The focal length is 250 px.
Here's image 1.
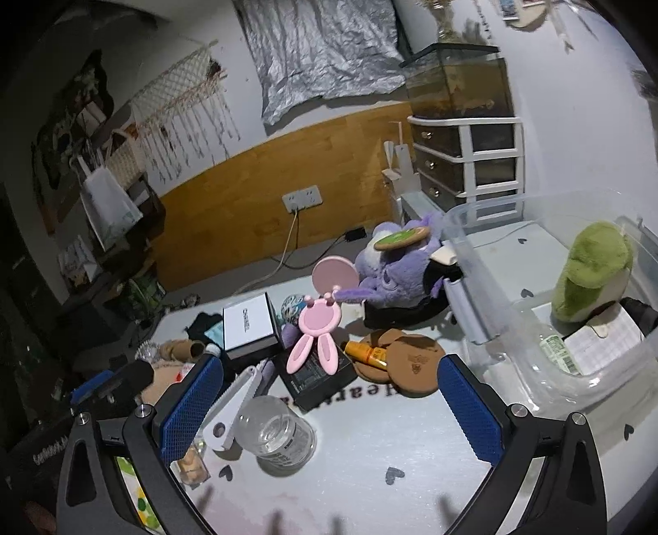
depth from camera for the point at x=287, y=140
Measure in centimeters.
93.6
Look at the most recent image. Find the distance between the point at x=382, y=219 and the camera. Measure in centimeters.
113.8
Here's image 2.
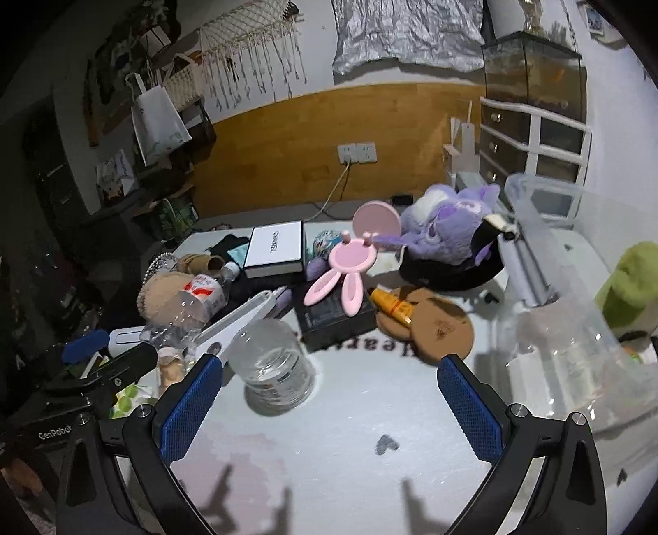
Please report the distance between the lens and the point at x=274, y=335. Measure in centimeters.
27.5
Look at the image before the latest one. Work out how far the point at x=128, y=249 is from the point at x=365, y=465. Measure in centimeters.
153.0
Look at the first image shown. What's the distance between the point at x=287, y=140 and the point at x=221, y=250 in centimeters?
65.3
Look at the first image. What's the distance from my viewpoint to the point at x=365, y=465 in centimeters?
26.3
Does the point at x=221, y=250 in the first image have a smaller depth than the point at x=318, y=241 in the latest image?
No
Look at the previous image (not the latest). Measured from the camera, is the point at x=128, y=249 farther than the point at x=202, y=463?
Yes
